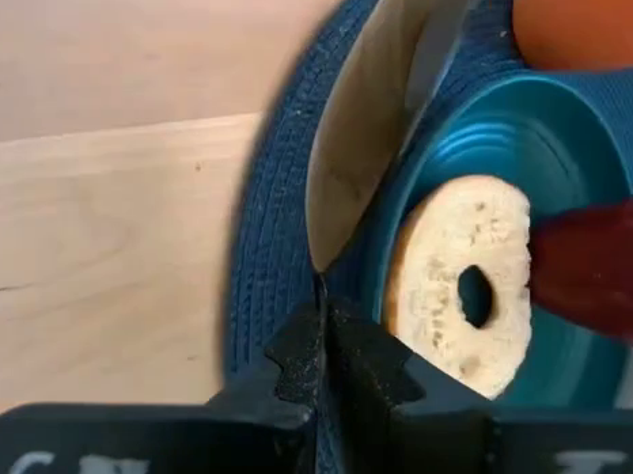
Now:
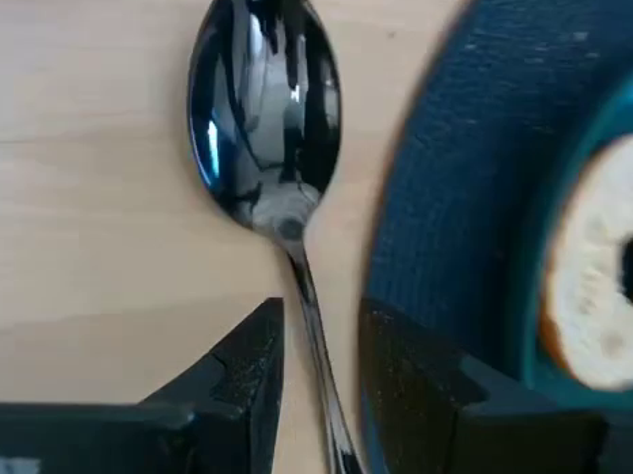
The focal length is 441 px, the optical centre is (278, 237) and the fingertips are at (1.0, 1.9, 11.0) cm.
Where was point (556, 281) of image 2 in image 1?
[400, 322]
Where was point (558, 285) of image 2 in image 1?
[404, 325]
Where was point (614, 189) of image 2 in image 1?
[442, 229]
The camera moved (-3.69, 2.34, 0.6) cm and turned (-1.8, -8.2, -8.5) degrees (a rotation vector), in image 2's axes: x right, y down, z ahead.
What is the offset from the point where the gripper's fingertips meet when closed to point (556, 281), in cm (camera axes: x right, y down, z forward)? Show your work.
In image 1: (400, 322)
Lens distortion: small
With the camera's turn undone = (400, 322) rotated by (1.8, 8.2, 8.5) degrees = (456, 334)
Shift in x = 456 - 556 = -100 px
Pixels from centre = 456 - 278 = 178 px
Depth = (focal length * move right - pixels from centre * move ahead) / shift = (441 * (-3.69) - 178 * 0.6) / (-100) = (-1627.29 - 106.8) / (-100) = -1734.09 / (-100) = 17.3 cm
Right of the camera = (x - centre x) * depth / focal length = (556 - 278) * 17.3 / 441 = 10.9 cm
Down from the camera = (y - centre y) * depth / focal length = (281 - 237) * 17.3 / 441 = 1.7 cm
From the fingertips = (right, down, depth) - fingertips = (10.9, 1.7, 17.3) - (1.0, 1.9, 11.0) = (9.9, -0.2, 6.3) cm
Between the fingers? no
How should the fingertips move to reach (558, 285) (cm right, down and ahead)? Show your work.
In image 1: (404, 325)
Lens distortion: small
With the camera's turn undone = (404, 325) rotated by (1.8, 8.2, 8.5) degrees = (460, 338)
Shift in x = 460 - 558 = -98 px
Pixels from centre = 460 - 278 = 182 px
Depth = (focal length * move right - pixels from centre * move ahead) / shift = (441 * (-3.69) - 182 * 0.6) / (-98) = (-1627.29 - 109.2) / (-98) = -1736.49 / (-98) = 17.7 cm
Right of the camera ≈ 11.4 cm
Down from the camera ≈ 2.0 cm
From the fingertips = (right, down, depth) - fingertips = (11.4, 2.0, 17.7) - (1.0, 1.9, 11.0) = (10.4, 0.1, 6.7) cm
Between the fingers? no
